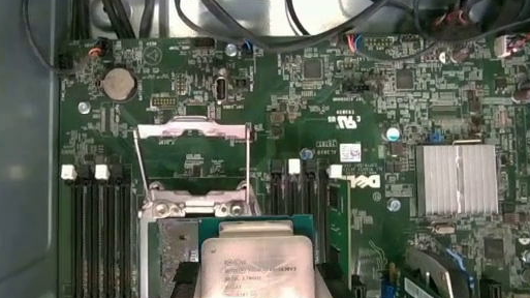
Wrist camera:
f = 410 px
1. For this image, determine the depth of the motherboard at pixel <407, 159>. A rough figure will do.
~0.26 m
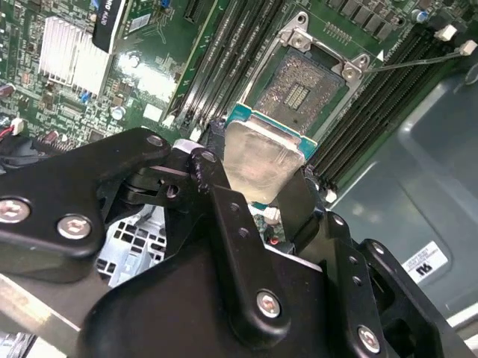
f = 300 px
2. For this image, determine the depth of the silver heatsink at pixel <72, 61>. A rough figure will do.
~0.21 m
